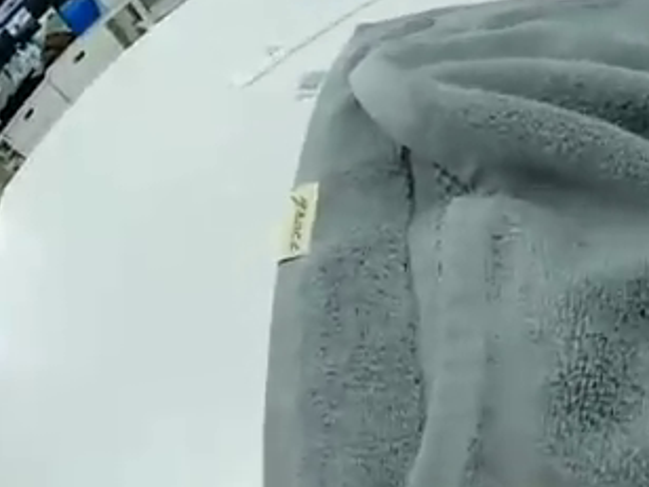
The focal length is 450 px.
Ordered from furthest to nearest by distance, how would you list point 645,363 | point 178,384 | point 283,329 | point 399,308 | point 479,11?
1. point 479,11
2. point 178,384
3. point 283,329
4. point 399,308
5. point 645,363

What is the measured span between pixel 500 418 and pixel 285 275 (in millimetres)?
104

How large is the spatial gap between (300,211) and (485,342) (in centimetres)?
10.6

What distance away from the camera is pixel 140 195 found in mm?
317

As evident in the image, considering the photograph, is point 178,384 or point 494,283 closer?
point 494,283

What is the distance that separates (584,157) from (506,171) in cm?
2.9

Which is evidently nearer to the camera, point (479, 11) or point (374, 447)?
point (374, 447)

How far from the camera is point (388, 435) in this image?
0.124m

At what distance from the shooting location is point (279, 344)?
0.543ft

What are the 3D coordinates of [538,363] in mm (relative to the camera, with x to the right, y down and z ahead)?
(60, 33, 112)

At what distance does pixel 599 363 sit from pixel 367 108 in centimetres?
14.9

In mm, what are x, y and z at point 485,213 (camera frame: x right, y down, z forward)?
(55, -11, 147)

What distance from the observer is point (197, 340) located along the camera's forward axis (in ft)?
0.651

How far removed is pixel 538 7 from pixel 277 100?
0.566 ft

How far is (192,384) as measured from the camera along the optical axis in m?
0.186

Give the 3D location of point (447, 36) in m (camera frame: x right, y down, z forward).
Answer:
(0.058, -0.114, 0.217)

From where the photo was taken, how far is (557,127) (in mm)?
140

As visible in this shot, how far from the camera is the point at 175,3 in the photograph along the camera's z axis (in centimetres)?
212.2

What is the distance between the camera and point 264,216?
222mm

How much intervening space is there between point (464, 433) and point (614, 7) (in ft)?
0.802

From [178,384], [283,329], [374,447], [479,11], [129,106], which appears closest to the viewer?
[374,447]

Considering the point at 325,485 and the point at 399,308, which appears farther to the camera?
the point at 399,308

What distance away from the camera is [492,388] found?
115 millimetres
